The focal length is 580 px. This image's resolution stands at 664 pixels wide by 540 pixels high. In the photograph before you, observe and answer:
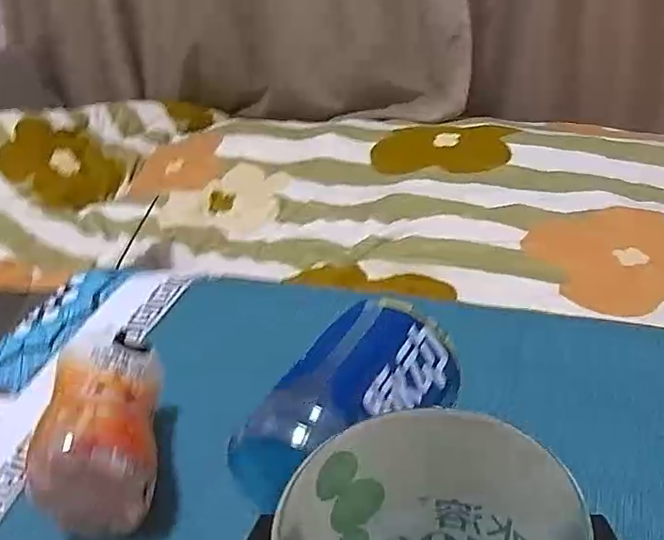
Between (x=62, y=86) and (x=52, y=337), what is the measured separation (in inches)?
57.56

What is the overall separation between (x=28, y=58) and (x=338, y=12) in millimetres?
918

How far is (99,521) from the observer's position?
21.3 centimetres

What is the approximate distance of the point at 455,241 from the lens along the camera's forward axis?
0.78 metres

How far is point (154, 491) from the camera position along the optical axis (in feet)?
0.81

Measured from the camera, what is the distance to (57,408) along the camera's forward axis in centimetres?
22.5

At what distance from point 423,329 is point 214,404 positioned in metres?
0.13

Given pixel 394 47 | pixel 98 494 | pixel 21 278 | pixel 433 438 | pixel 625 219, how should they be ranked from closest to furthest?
pixel 433 438, pixel 98 494, pixel 625 219, pixel 21 278, pixel 394 47

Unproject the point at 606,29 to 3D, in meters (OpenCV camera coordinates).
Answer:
(0.601, -0.593, 1.160)

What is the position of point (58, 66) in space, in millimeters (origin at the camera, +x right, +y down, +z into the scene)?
(-825, -635, 1514)

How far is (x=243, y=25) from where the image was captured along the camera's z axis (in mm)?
1419

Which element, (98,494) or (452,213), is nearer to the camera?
(98,494)

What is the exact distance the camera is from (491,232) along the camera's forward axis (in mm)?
789

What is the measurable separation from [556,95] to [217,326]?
1192 millimetres

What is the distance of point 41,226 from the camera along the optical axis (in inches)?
40.27

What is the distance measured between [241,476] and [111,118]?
1402 millimetres

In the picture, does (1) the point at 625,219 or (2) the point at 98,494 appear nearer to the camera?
(2) the point at 98,494

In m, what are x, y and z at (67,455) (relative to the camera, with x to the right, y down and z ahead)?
(-0.108, 0.067, 0.205)

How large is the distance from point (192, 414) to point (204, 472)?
0.141 feet

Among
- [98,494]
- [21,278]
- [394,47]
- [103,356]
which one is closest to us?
[98,494]

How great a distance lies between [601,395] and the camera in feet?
0.84

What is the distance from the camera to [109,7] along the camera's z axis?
139.4cm
